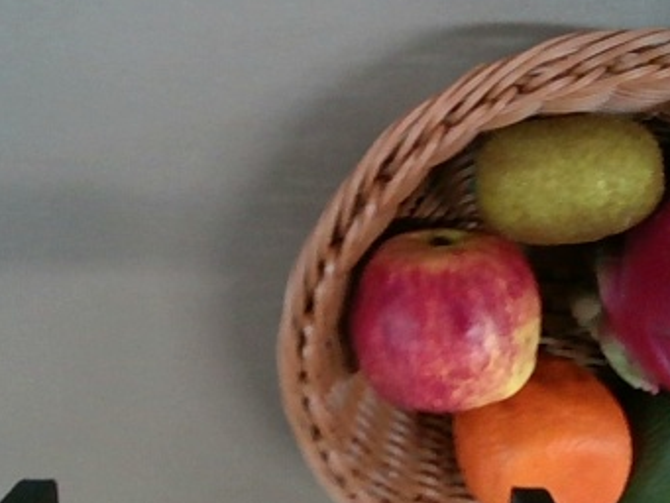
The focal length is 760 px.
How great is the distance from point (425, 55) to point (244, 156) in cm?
8.5

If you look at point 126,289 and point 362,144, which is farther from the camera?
point 126,289

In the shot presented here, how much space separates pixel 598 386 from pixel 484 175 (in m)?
0.108

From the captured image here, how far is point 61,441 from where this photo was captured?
38.0cm

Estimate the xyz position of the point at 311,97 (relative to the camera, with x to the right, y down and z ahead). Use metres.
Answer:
(-0.010, -0.063, 0.312)

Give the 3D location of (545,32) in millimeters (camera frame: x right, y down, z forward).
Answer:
(84, -88, 304)

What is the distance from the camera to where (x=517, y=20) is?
0.302 meters

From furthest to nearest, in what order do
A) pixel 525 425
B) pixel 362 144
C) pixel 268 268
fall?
pixel 268 268 → pixel 362 144 → pixel 525 425

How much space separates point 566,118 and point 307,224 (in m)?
0.121

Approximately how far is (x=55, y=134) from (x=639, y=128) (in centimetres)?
22.8

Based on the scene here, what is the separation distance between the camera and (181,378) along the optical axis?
1.202 feet

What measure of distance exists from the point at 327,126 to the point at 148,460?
7.66 inches

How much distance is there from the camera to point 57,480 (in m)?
0.389

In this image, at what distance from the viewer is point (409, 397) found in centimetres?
27.9

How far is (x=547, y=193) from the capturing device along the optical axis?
26.0cm

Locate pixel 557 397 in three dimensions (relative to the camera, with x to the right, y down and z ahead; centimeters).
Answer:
(8.8, 5.8, 30.4)

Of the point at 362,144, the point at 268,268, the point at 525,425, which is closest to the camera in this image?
the point at 525,425

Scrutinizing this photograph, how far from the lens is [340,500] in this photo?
319 millimetres

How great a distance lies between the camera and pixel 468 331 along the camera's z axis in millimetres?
264

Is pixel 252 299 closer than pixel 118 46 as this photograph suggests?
No

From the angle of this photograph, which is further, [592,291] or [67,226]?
[67,226]

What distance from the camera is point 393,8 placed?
0.299 m

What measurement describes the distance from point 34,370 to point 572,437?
9.67 inches
